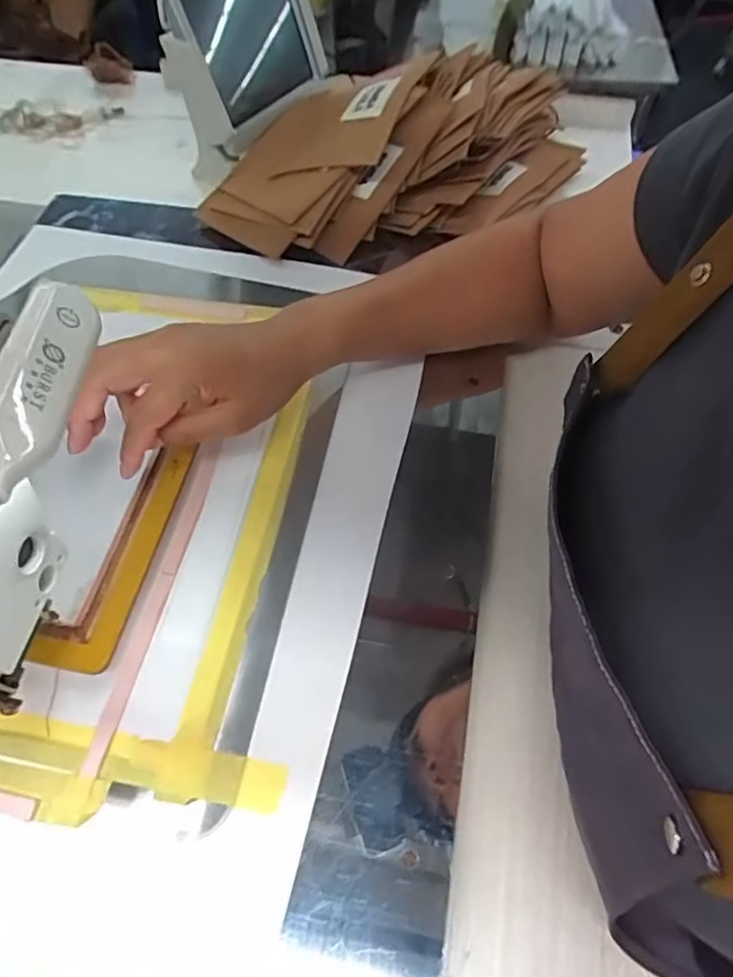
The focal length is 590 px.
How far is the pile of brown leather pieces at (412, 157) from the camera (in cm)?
56.1
